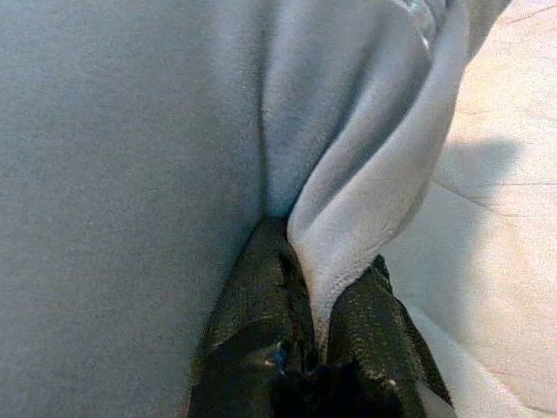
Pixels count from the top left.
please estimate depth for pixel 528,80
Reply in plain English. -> Pixel 528,80 sits about 41.3 centimeters away.
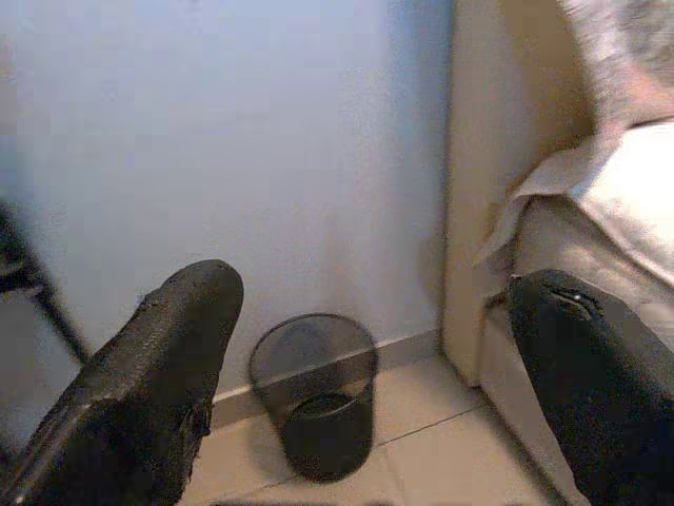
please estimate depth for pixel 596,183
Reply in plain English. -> Pixel 596,183 sits about 59.2 centimeters away.
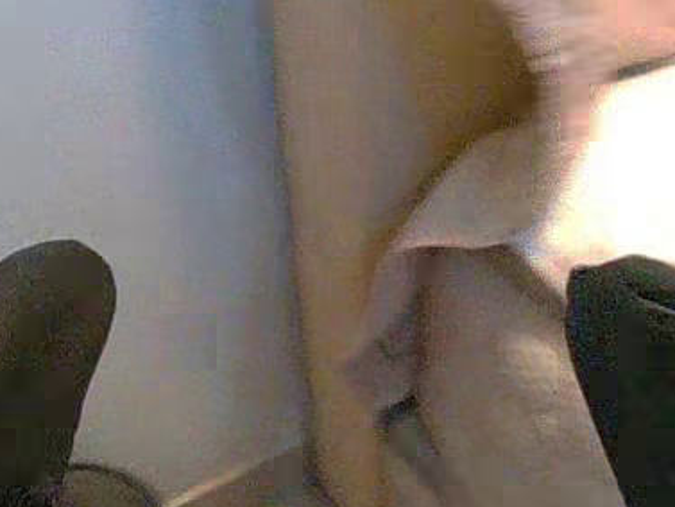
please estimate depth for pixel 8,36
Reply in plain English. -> Pixel 8,36 sits about 55.4 centimeters away.
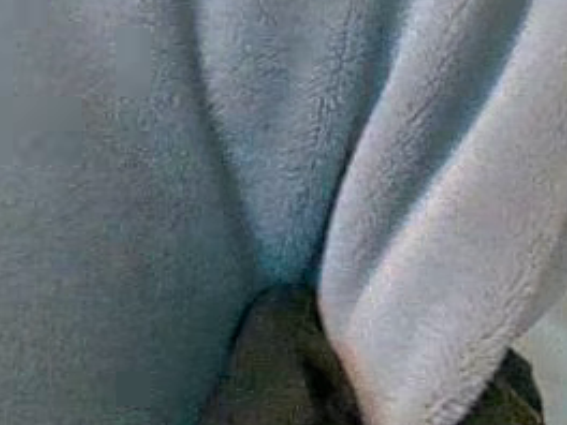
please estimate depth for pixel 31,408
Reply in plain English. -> Pixel 31,408 sits about 7.3 centimeters away.
